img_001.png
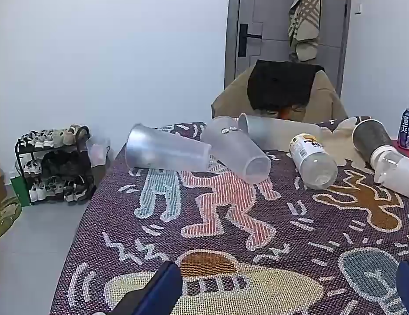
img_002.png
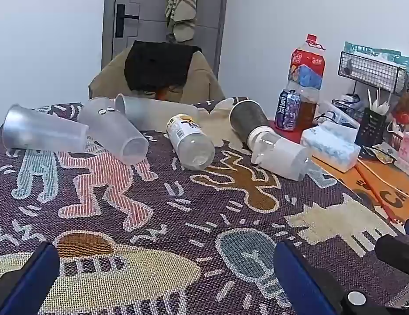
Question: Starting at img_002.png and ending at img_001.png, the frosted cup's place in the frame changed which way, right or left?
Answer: Right.

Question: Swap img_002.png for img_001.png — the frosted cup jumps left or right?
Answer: Right.

